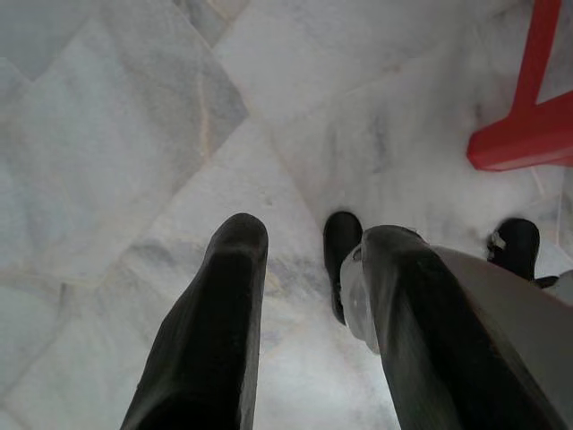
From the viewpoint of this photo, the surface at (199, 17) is 63 centimeters away.
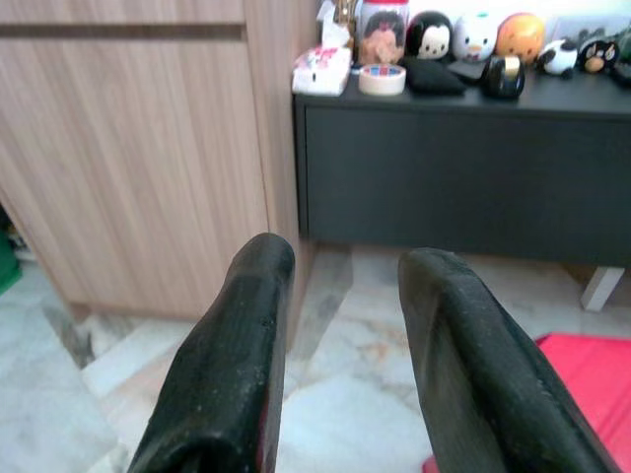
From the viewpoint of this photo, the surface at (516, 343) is 6 centimeters away.
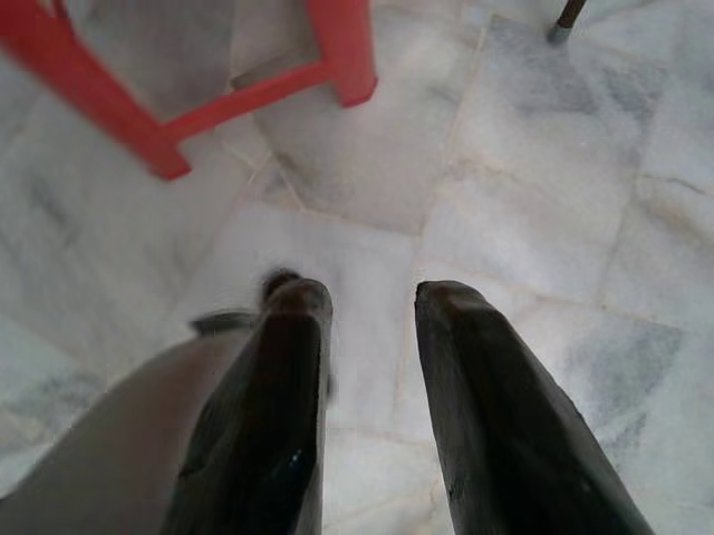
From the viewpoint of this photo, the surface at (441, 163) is 67 centimeters away.
